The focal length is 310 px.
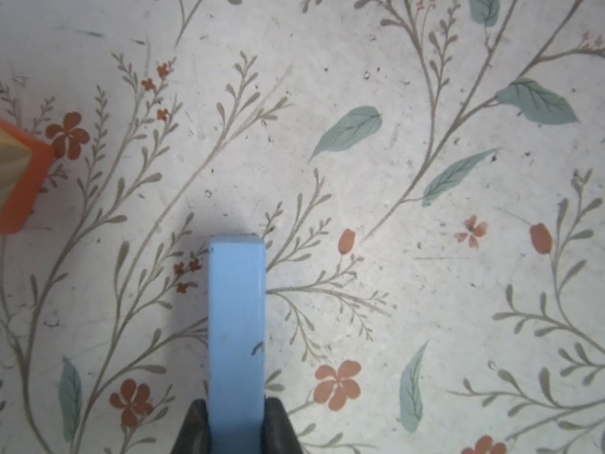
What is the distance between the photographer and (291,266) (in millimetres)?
109

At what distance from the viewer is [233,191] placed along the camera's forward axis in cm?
10.3

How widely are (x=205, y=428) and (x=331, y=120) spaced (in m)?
0.096

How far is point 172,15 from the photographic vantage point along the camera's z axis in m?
0.097

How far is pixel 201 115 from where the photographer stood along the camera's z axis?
100 millimetres

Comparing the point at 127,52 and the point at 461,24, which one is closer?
the point at 127,52

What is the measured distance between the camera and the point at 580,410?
0.137 metres

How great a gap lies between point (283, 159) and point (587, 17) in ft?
0.370

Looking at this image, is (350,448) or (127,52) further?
(350,448)

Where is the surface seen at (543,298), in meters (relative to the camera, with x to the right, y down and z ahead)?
(0.085, 0.025, 0.131)

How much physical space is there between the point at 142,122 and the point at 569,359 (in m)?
0.173

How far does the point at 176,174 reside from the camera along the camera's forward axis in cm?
9.8

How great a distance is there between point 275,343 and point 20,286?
90 mm

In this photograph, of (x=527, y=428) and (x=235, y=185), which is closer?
(x=235, y=185)

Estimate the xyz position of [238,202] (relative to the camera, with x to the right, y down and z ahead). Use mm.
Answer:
(-23, -8, 104)

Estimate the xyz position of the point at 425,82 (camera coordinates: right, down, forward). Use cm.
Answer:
(4.0, -4.6, 11.8)

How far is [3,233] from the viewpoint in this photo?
3.11 inches

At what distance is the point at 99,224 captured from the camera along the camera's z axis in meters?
0.093

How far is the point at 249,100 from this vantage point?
0.104m

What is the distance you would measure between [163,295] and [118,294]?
0.015 meters

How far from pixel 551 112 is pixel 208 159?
4.74 inches
